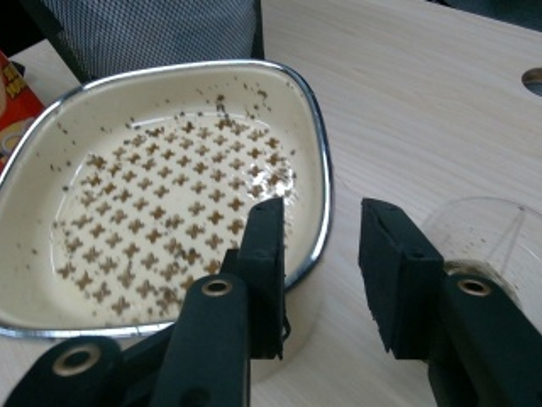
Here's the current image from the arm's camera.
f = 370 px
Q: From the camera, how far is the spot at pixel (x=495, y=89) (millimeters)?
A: The depth is 349 millimeters.
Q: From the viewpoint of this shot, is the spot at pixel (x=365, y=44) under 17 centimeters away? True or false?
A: false
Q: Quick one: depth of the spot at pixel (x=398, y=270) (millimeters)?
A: It's roughly 74 millimeters from the lens.
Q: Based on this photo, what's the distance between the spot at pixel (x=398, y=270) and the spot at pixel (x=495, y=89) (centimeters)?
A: That's roughly 36.0 centimeters.
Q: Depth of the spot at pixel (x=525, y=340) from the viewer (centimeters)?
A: 5.5 centimeters, roughly.
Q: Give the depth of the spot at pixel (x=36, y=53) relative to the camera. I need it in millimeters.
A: I'd say 501 millimeters.
